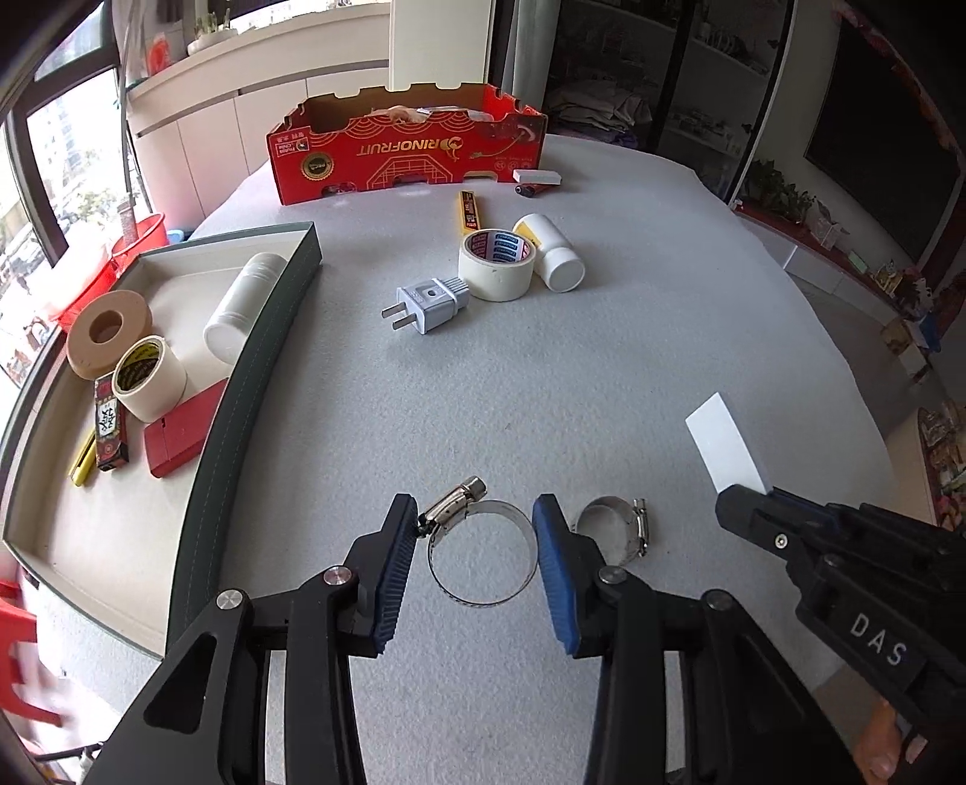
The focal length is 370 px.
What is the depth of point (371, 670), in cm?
12.5
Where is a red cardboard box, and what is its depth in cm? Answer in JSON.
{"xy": [410, 157], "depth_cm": 31.5}
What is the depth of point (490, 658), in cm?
13.2
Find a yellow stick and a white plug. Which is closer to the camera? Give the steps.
Yellow stick: at (468, 211), depth ≈ 30.0 cm
White plug: at (428, 298), depth ≈ 21.9 cm
Depths: 21.9 < 30.0
Closer: white plug
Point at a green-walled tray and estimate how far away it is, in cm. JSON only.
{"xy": [253, 386], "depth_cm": 17.9}
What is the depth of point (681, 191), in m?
0.44
